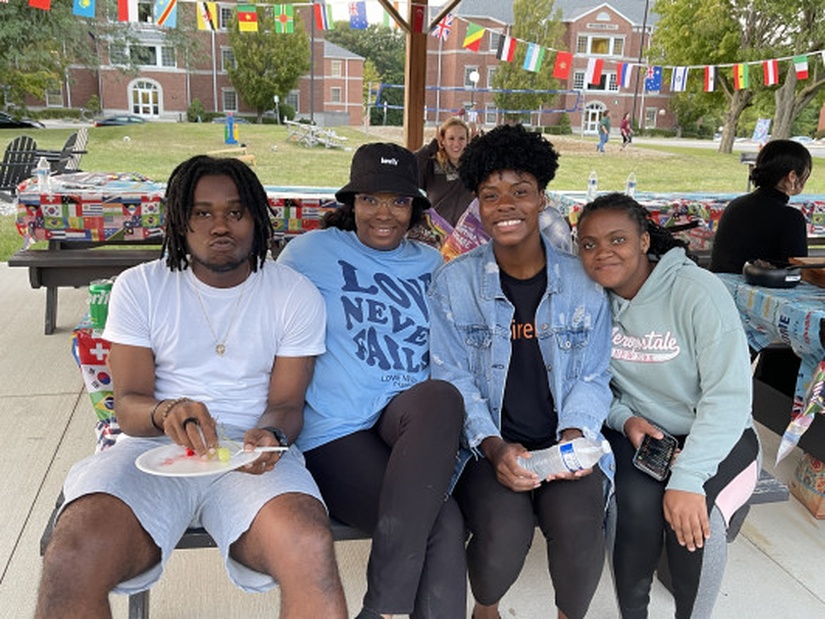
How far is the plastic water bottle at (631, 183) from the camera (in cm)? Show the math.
Opposite edges: (633, 172), (630, 197)
Physical size ≈ 21.4 cm
Size in pixels = sqrt((633 - 630)^2 + (197 - 172)^2) = 25 px
Focal length ≈ 680 px
Depth = focal length * physical size / size in pixels = 680 * 21.4 / 25 = 582.1 cm
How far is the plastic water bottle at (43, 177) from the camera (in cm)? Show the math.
Opposite edges: (43, 156), (43, 192)
Physical size ≈ 25.4 cm
Size in pixels = 192 - 156 = 36 px
Depth = focal length * physical size / size in pixels = 680 * 25.4 / 36 = 479.8 cm
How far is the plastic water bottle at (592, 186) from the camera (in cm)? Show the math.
Opposite edges: (592, 170), (591, 201)
Physical size ≈ 26.4 cm
Size in pixels = sqrt((592 - 591)^2 + (201 - 170)^2) = 31 px
Depth = focal length * physical size / size in pixels = 680 * 26.4 / 31 = 579.1 cm
